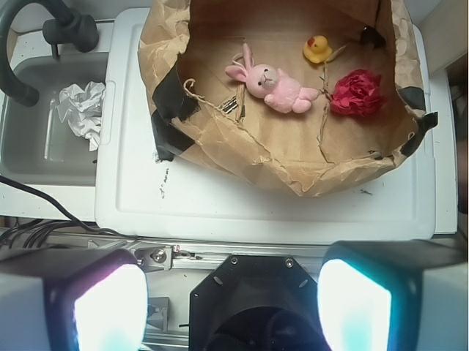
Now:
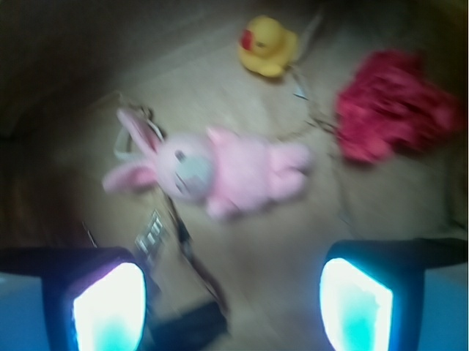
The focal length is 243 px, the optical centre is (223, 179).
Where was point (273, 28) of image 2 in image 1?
[324, 42]
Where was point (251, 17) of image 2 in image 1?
[316, 34]
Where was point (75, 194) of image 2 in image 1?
[196, 73]
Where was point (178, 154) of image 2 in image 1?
[265, 69]
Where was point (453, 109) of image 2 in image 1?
[377, 93]
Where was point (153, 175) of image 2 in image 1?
[244, 77]
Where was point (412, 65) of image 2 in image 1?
[372, 78]
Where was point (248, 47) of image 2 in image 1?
[310, 45]
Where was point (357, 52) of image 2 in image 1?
[355, 70]
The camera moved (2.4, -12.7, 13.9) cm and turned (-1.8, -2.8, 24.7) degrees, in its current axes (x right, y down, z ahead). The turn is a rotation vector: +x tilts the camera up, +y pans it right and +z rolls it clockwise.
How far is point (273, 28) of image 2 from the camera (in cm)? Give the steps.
Match in image 1: (324, 42)
Lens distortion: too large to triangulate
Depth by eye ≈ 12.3 cm
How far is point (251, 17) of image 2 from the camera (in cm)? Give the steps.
Match in image 1: (316, 34)
Lens distortion: too large to triangulate
Depth by eye ≈ 14.5 cm
